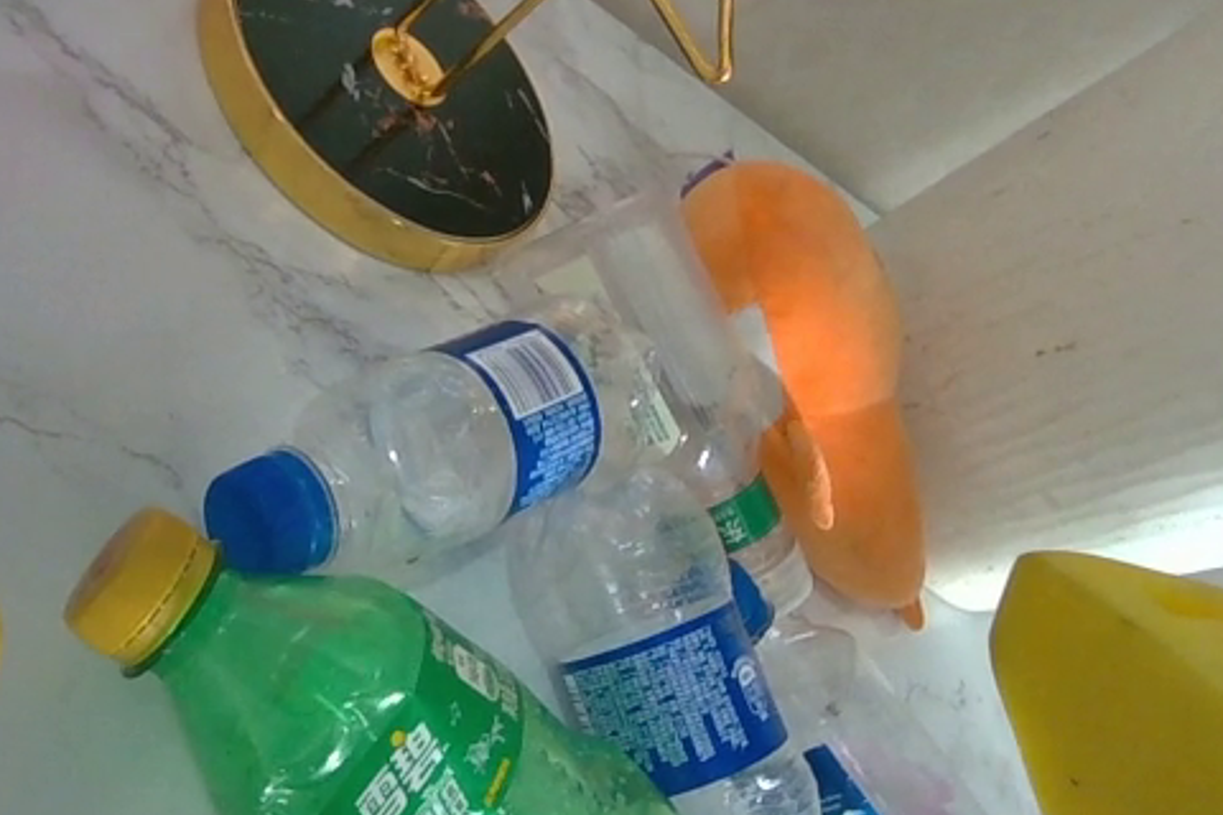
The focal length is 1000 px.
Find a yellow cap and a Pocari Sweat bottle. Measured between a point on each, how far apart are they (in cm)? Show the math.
Yellow cap: pixel (149, 571), depth ≈ 19.7 cm
Pocari Sweat bottle: pixel (444, 439), depth ≈ 25.9 cm
Difference in the image plane ≈ 5.9 cm
Depth difference = 25.9 − 19.7 = 6.2 cm
Total distance = √(difference in the image plane² + depth difference²) = √(5.9² + 6.2²) = 8.6 cm
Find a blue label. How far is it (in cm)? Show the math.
Position in the image: (681, 699)
Edges: (650, 638), (702, 782)
Size in the image = √((702 − 650)² + (782 − 638)²) = 153 px
Real size ≈ 4.0 cm
Distance = focal length × real size ÷ size in the image = 1000 × 4.0 ÷ 153 = 26.1 cm
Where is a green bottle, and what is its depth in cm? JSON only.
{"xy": [370, 752], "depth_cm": 20.0}
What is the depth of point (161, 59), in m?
0.322
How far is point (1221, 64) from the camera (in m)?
0.409
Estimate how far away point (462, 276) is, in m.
0.374
